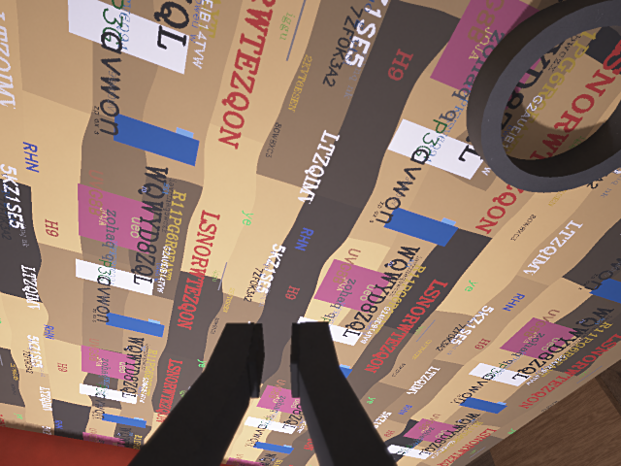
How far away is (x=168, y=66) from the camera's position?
198 millimetres

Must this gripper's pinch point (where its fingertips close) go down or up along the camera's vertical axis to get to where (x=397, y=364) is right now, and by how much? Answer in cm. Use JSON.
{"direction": "down", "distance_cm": 9.5}

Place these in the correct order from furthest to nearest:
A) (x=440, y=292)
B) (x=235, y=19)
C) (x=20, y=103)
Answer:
(x=440, y=292) → (x=20, y=103) → (x=235, y=19)

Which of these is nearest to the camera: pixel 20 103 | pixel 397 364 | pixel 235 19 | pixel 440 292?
pixel 235 19

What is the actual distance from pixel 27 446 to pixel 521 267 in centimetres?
58.1

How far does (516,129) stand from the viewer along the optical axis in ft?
0.705

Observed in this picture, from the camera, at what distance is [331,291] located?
297 millimetres

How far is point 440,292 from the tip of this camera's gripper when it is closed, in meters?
0.213

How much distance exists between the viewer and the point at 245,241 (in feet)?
0.879

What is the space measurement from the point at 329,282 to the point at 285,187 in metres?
0.092

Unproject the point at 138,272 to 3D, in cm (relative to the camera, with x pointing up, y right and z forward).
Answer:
(-3.2, -13.8, 28.8)

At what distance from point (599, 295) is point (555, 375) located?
0.113 m

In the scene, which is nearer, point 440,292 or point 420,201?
point 420,201

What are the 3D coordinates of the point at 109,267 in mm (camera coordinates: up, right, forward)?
(-27, -160, 286)

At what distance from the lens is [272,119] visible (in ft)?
0.702

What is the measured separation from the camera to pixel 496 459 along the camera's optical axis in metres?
1.641

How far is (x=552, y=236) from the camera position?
0.260 metres

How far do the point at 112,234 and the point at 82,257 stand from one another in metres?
0.038

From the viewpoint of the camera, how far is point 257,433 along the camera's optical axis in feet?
1.453

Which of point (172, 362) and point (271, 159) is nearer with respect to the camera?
point (271, 159)

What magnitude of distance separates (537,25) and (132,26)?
20.0cm

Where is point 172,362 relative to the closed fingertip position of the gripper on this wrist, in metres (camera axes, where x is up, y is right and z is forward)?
(-0.095, -0.128, 0.241)

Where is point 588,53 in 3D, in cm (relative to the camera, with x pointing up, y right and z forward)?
(9.5, 14.7, 19.0)

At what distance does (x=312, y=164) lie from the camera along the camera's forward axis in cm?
23.1

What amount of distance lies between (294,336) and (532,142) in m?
0.198

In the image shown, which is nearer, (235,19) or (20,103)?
(235,19)

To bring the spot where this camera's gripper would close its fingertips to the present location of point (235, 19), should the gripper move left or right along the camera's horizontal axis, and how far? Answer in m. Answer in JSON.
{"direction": "left", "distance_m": 0.028}
